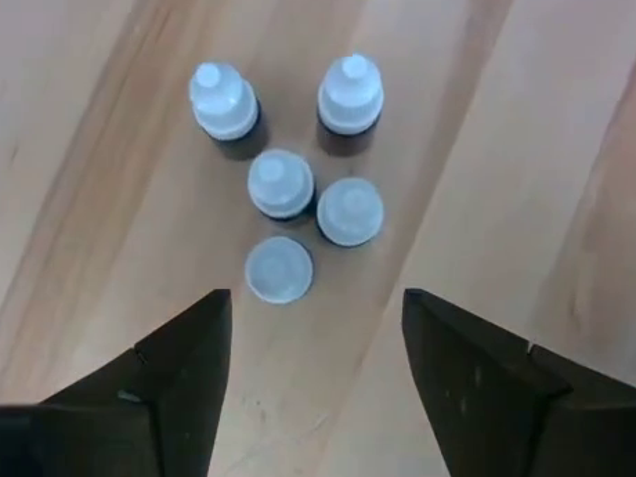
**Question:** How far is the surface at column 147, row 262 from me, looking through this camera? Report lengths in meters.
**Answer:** 0.150

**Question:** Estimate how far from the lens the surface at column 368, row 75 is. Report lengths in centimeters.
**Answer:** 10.8

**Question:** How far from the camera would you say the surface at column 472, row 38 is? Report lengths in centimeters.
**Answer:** 15.6

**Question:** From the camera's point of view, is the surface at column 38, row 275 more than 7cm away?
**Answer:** yes

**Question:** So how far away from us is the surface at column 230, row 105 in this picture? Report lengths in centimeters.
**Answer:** 11.5

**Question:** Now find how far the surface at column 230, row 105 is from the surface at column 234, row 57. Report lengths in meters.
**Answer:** 0.051

